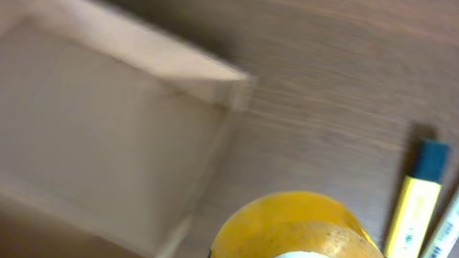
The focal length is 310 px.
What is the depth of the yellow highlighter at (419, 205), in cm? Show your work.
Real span ≈ 2.9 cm
Opposite edges: (398, 198), (432, 210)
Span in pixels = √((432 − 398)² + (210 − 198)²) = 36 px
Distance from the camera = focal length × real span ÷ span in pixels = 310 × 2.9 ÷ 36 = 25.0 cm
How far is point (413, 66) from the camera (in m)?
0.261
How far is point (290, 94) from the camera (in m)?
0.271
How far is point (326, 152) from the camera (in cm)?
27.6
